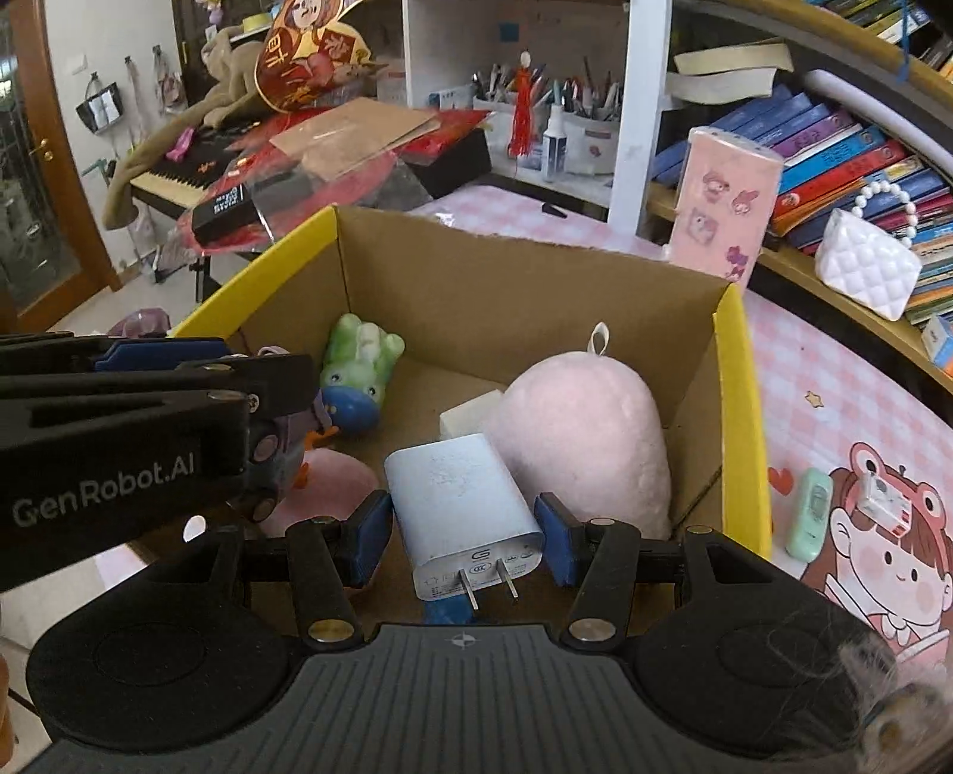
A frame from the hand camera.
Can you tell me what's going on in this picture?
A gripper holds a white plug-in charger over a cardboard box of soft toys on a pink checked table, with bookshelves and a cluttered room behind.

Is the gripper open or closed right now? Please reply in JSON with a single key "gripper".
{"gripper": "closed on an object"}

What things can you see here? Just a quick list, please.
Charger, plush toys, cardboard box, gripper, books, white handbag, keyboard, pens

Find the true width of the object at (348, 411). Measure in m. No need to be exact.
0.04

